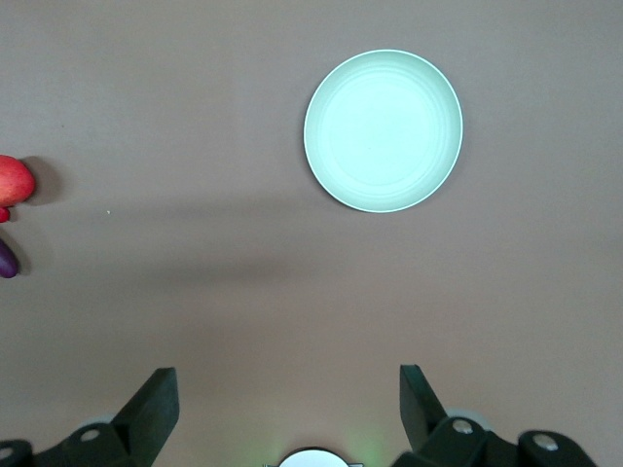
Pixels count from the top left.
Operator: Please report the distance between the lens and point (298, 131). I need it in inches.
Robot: 21.8 inches, roughly.
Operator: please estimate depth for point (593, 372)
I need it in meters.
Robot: Point (593, 372) sits about 0.642 meters away.
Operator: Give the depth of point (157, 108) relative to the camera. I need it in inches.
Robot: Somewhere near 21.6 inches.
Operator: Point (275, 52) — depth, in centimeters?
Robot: Looks like 52.9 centimeters.
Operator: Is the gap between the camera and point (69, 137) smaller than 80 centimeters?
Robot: yes
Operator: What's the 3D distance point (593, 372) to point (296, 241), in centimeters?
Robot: Approximately 55.8 centimeters.
